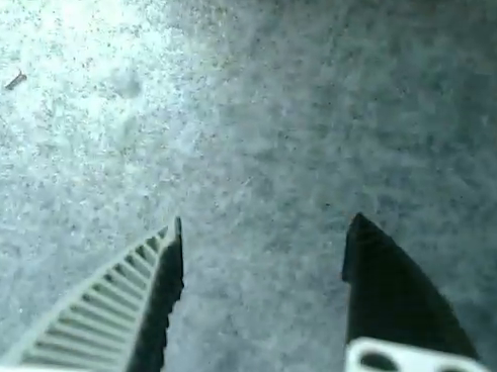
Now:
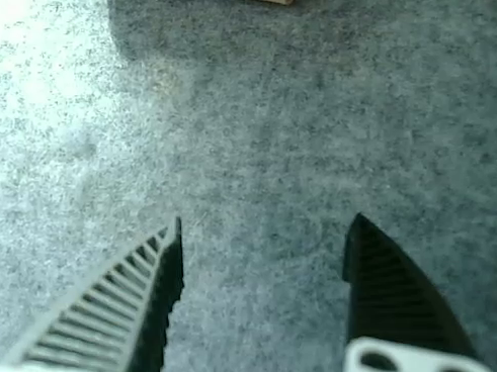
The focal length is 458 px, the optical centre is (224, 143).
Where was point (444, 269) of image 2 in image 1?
[494, 261]
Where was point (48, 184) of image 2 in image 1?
[86, 120]
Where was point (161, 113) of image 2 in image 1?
[216, 58]
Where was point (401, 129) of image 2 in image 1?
[474, 111]
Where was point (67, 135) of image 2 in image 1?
[109, 69]
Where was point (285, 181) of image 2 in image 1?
[345, 150]
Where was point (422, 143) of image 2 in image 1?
[494, 128]
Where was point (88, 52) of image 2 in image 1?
out of view
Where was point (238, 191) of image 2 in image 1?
[293, 154]
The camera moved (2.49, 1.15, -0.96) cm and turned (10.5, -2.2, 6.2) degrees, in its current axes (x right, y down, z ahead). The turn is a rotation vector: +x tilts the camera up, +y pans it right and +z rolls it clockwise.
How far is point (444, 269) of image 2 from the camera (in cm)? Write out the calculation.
In image 1: (494, 261)
Lens distortion: small
Corrected for the turn = (494, 261) rotated by (-10.5, 2.2, -6.2) degrees = (553, 326)
Shift in x = 553 - 444 = 109 px
Pixels from centre = 553 - 224 = 329 px
Depth = (focal length * move right - pixels from centre * move ahead) / shift = (458 * 2.49 - 329 * (-0.96)) / 109 = (1140.42 - (-315.84)) / 109 = 1456.26 / 109 = 13.4 cm
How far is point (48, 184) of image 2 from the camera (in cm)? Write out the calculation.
In image 1: (86, 120)
Lens distortion: small
Corrected for the turn = (86, 120) rotated by (-10.5, 2.2, -6.2) degrees = (107, 218)
Shift in x = 107 - 48 = 59 px
Pixels from centre = 107 - 224 = -117 px
Depth = (focal length * move right - pixels from centre * move ahead) / shift = (458 * 2.49 - (-117) * (-0.96)) / 59 = (1140.42 - 112.32) / 59 = 1028.1 / 59 = 17.4 cm
